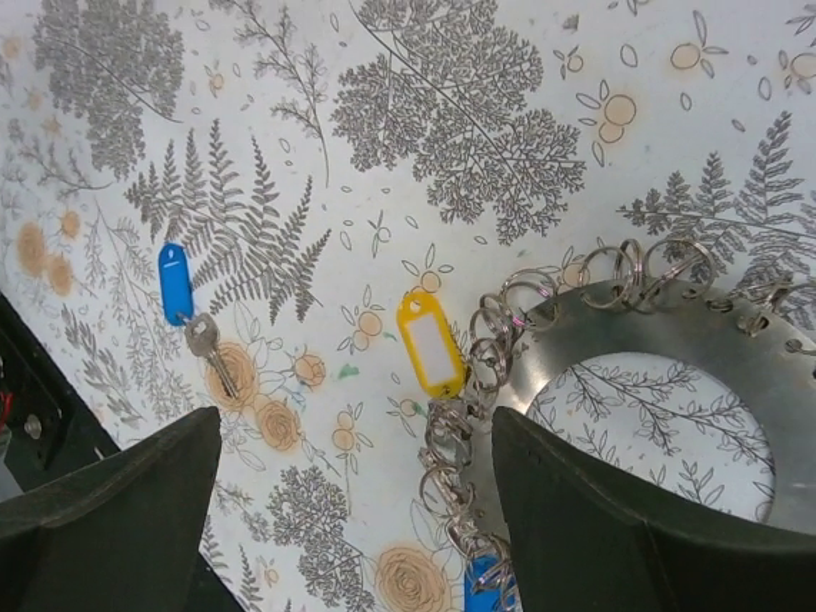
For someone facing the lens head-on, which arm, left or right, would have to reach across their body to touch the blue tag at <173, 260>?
left
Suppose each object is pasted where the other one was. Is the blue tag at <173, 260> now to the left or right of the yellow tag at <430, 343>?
right
